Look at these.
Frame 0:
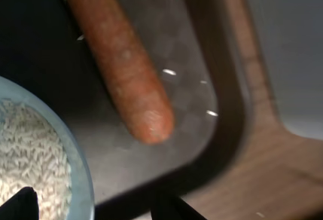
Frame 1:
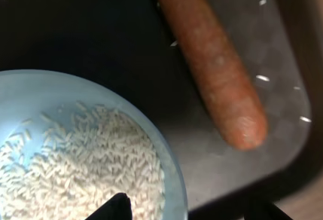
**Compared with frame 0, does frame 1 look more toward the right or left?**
left

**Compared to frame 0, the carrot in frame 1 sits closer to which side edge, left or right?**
right

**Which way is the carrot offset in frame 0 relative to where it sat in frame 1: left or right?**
left

